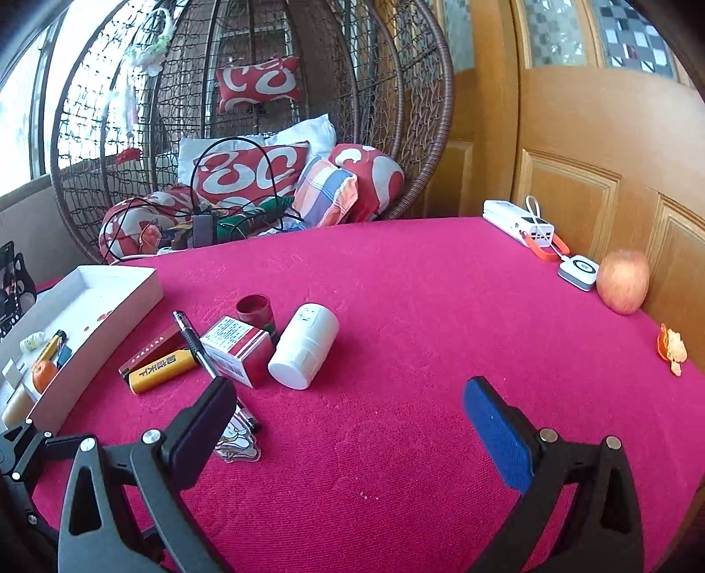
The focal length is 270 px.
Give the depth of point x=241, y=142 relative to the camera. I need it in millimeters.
approximately 813 mm
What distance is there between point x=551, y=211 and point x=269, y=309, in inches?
approximately 20.0 in
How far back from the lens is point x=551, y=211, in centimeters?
approximately 38.7 cm
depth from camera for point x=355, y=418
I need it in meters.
approximately 0.165 m
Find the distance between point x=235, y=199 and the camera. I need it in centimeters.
approximately 72.4 cm
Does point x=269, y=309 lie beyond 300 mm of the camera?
no
